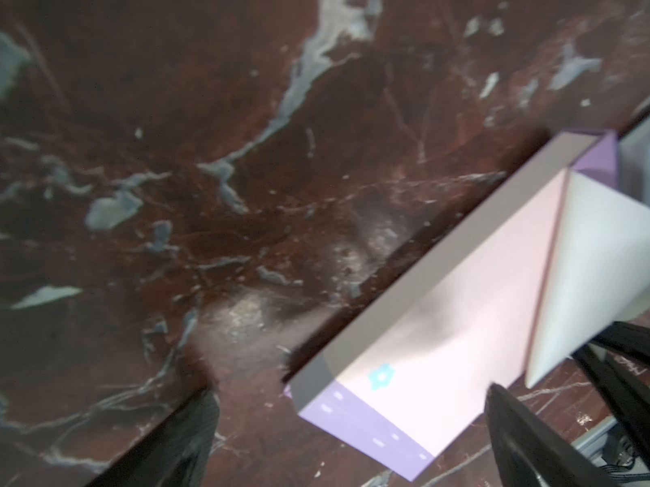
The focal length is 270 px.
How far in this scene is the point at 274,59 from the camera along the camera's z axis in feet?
0.231

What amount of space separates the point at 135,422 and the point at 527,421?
12.2 cm

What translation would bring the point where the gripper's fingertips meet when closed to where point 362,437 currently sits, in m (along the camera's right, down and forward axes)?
(0.007, 0.026, 0.018)

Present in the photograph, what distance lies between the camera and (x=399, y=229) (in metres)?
0.099

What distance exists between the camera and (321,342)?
108 mm

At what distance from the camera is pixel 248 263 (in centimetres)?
8.8

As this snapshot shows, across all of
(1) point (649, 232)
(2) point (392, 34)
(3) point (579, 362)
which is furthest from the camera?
(3) point (579, 362)

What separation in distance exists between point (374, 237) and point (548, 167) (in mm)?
68

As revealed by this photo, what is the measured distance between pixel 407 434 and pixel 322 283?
8.1 centimetres

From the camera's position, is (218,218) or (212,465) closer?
(218,218)

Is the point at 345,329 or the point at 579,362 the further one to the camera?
the point at 579,362

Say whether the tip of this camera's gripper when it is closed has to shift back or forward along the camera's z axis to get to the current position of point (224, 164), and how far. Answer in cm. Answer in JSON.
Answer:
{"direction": "back", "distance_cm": 1.9}

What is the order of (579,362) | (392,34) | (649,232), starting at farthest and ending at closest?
(579,362)
(649,232)
(392,34)

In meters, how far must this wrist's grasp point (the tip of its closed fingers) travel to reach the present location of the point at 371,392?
0.014

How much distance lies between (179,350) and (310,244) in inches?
2.06

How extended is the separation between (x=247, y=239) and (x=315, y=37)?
0.180 feet

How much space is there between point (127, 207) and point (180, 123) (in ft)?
0.080

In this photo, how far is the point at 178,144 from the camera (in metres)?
0.072

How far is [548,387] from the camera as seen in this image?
0.594 feet

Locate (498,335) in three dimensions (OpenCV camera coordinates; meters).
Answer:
(0.076, 0.037, 0.113)

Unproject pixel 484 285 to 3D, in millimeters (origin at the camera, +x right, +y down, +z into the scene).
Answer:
(62, 15, 100)

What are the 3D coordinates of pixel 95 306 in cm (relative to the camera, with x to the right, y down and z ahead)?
(-6.2, 1.6, 8.1)

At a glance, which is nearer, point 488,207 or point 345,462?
point 488,207

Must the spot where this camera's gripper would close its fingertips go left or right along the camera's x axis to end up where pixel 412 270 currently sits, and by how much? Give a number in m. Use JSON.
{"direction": "right", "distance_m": 0.025}

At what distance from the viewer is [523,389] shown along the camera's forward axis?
17.1 cm

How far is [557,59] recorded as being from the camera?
9.1 centimetres

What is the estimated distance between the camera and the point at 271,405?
0.367 feet
